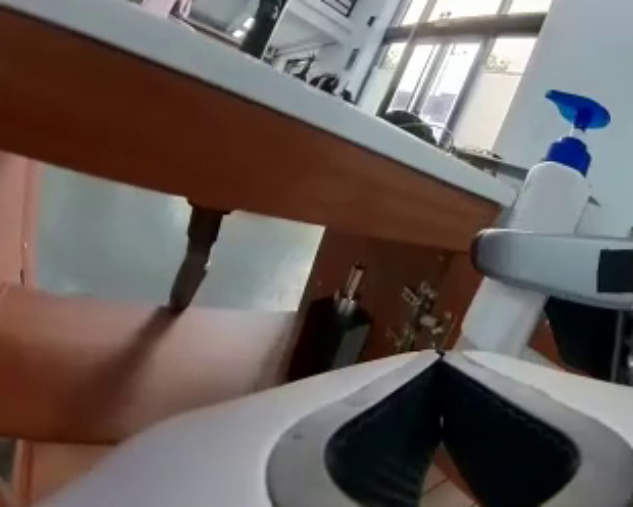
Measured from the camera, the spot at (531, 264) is 11.4 cm away.
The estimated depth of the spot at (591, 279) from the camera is 9.5 cm.
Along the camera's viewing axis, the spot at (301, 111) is 20.1 cm out.
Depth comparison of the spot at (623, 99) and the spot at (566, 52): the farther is the spot at (566, 52).
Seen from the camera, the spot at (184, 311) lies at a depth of 49.8 cm.
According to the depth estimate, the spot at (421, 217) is 29.1 cm from the camera.
